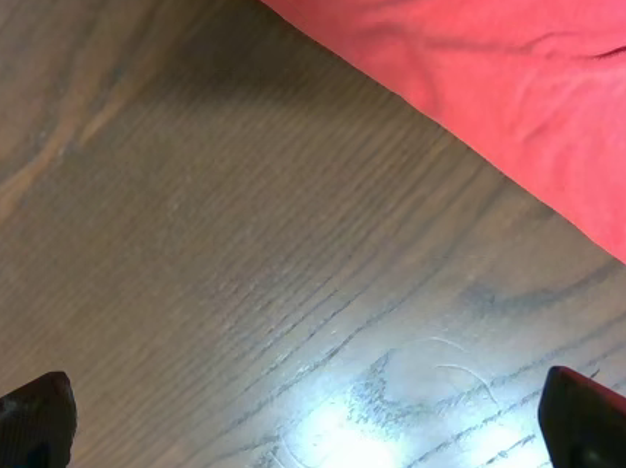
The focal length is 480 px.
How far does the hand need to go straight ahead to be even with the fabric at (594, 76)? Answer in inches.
6

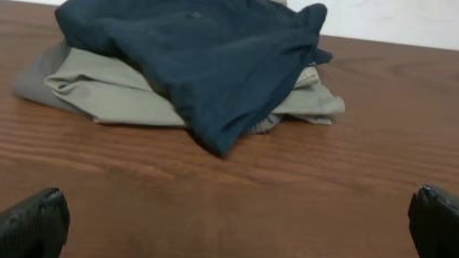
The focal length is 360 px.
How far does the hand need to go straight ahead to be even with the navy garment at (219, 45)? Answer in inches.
11

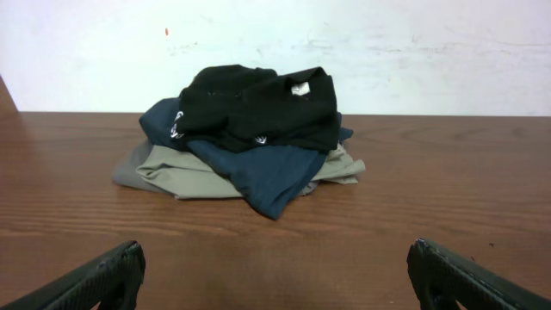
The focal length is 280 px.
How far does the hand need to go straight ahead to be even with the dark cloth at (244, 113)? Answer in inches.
11

